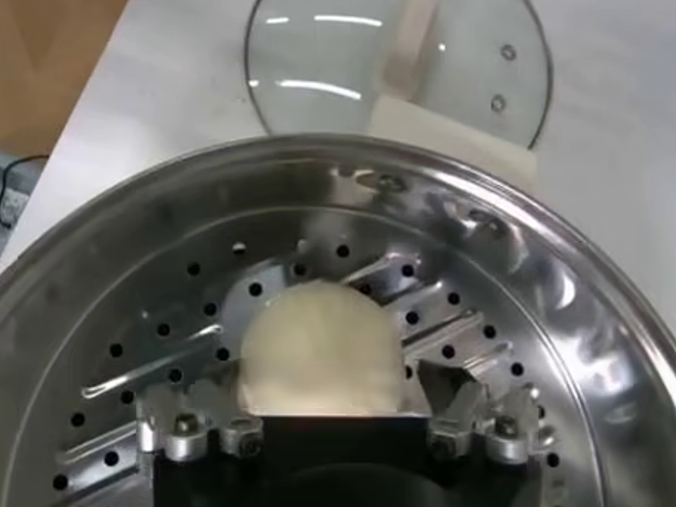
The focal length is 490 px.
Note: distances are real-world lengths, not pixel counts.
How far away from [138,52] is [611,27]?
454 millimetres

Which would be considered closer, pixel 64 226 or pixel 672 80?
pixel 64 226

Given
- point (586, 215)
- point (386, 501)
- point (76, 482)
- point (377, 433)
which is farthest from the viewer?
point (586, 215)

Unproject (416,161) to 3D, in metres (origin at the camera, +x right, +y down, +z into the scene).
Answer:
(0.032, -0.038, 0.203)

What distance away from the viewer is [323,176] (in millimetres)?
215

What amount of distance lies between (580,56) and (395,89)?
203 mm

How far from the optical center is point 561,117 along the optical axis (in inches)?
18.10

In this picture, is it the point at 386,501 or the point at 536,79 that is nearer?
the point at 386,501

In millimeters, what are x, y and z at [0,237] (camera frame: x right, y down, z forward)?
(-633, -30, 863)

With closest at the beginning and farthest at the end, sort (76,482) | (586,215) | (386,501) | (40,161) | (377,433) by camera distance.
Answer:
(386,501), (377,433), (76,482), (586,215), (40,161)

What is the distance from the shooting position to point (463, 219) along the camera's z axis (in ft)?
0.745

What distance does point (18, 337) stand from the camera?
0.619 ft

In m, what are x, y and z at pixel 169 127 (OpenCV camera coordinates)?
(-0.148, -0.110, 0.416)

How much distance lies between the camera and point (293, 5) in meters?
0.452

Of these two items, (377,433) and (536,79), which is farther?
(536,79)

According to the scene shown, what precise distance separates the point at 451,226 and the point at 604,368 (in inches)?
3.51

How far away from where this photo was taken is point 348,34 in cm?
45.1

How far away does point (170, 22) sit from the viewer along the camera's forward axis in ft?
1.440

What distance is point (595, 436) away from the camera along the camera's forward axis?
23.2 centimetres

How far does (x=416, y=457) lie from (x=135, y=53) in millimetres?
425

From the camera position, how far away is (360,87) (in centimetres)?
44.0

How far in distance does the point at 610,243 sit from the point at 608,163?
75 mm

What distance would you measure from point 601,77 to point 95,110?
0.469 metres
